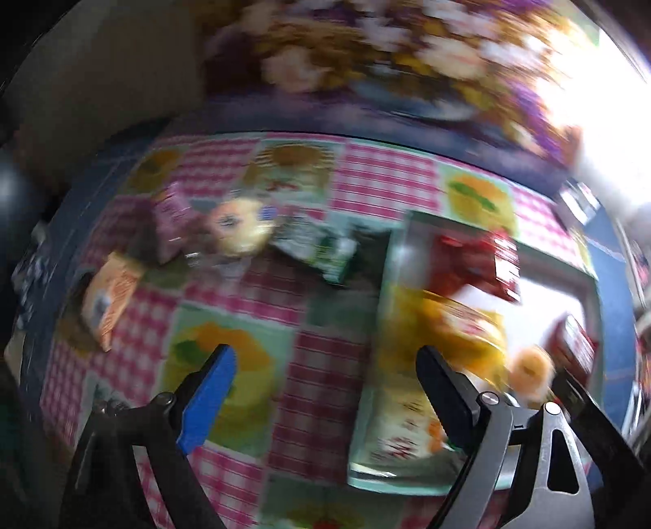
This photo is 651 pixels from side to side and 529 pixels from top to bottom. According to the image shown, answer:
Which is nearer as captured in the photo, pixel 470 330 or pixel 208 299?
pixel 470 330

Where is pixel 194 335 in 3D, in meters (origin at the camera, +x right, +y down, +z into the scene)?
(-0.120, 0.051, 0.205)

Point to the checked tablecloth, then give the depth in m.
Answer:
(366, 179), 0.270 m

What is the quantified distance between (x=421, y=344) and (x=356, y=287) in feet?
0.27

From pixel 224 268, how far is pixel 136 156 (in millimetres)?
393

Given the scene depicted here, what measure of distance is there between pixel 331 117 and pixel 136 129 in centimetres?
52.4

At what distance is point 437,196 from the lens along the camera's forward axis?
25.8 cm

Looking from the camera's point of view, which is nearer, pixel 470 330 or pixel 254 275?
pixel 470 330

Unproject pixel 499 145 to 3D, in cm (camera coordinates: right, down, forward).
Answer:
(24.4, -18.6, 24.5)

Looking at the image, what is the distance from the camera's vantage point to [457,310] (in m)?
0.16

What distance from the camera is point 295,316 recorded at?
0.21 meters

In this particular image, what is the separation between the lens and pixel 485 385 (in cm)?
14.4

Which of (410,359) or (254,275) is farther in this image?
(254,275)

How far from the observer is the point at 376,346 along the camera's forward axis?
16.7cm

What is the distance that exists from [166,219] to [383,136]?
290 mm

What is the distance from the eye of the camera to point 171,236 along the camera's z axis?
0.22 meters

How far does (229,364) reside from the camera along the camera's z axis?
10.1cm

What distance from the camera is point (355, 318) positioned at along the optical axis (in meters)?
0.21
